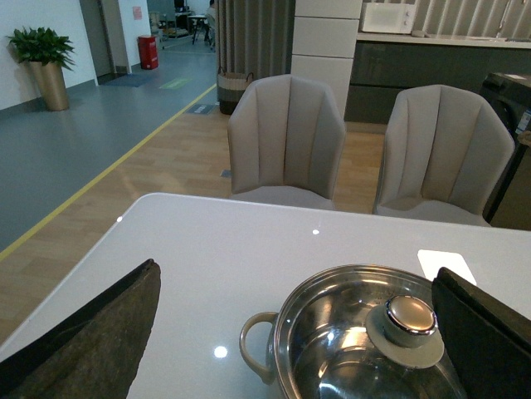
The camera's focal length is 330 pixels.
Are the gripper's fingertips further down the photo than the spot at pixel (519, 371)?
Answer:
no
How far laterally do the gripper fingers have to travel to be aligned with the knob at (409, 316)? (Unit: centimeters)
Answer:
right by 12.0 cm
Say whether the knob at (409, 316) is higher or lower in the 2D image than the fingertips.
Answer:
lower
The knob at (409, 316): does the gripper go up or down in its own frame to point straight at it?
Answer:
down
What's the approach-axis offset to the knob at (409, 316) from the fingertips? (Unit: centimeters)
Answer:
12.7 cm
